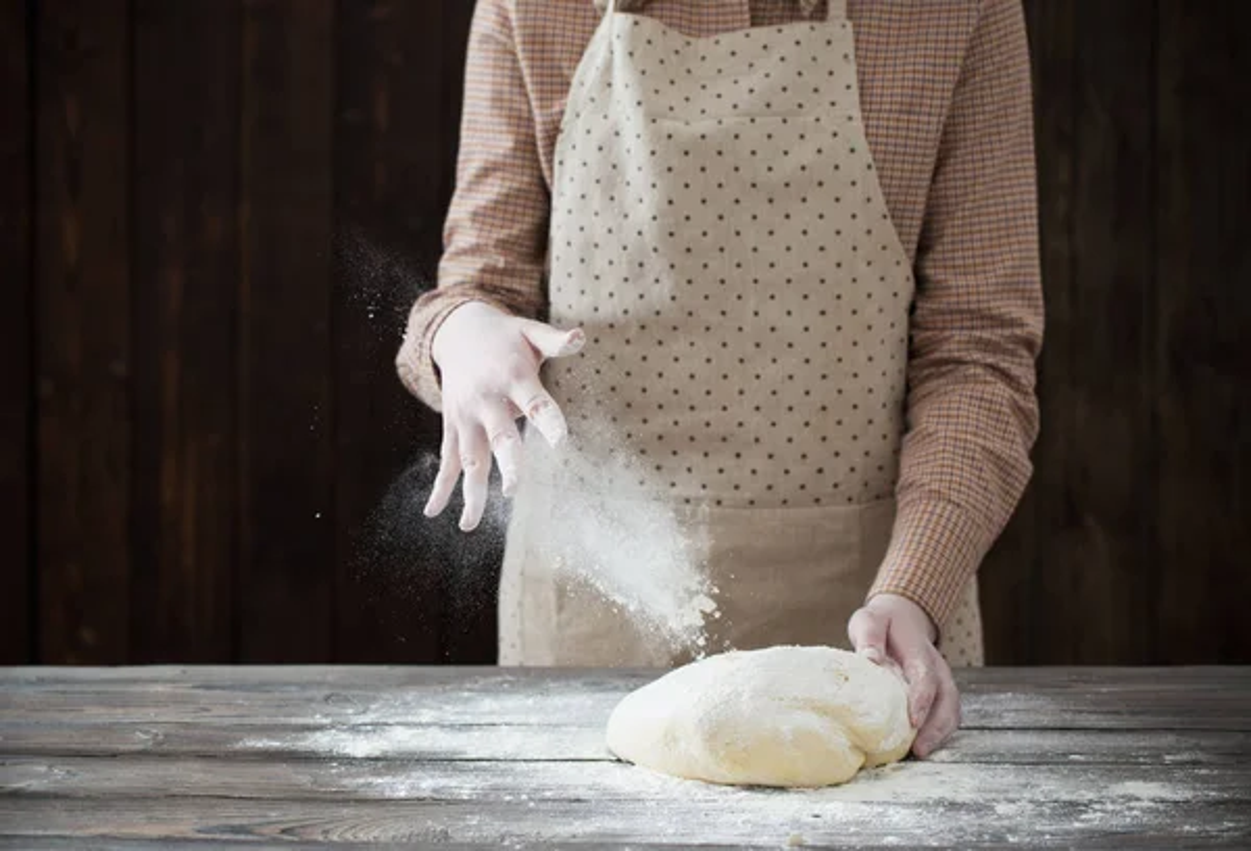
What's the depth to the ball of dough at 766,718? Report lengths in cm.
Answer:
153.3 cm.
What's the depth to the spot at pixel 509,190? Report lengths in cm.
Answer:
198.9 cm.
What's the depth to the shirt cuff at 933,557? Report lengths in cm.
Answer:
177.2 cm.
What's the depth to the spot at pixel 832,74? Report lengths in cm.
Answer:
194.2 cm.
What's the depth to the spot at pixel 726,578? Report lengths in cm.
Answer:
193.3 cm.
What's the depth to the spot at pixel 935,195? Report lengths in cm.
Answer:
197.4 cm.
